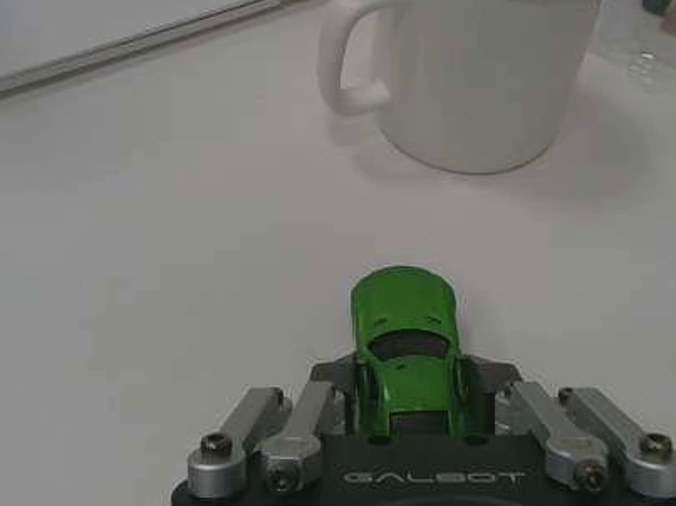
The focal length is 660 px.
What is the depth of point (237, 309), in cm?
24.4
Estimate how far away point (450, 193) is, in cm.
28.6
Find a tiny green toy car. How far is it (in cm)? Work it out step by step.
Pixel: (408, 352)
Edge pixels: (355, 355), (459, 349)
Size in the image = sqrt((459 - 355)^2 + (355 - 349)^2) = 104 px
Actual size: about 3.3 cm
Distance from the camera = focal length * actual size / size in the image = 660 * 3.3 / 104 = 20.9 cm
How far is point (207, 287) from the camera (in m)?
0.248
